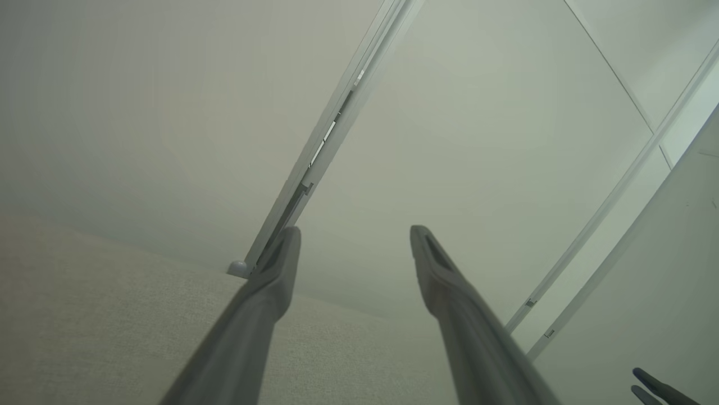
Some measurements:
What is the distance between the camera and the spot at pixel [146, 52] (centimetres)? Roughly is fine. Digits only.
49
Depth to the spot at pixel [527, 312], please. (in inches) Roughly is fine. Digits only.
43
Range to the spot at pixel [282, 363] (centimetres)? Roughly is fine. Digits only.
31
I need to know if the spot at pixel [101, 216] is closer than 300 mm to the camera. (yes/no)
no
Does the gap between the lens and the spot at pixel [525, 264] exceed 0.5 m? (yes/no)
yes
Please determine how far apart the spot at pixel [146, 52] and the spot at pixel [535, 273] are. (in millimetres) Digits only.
1332
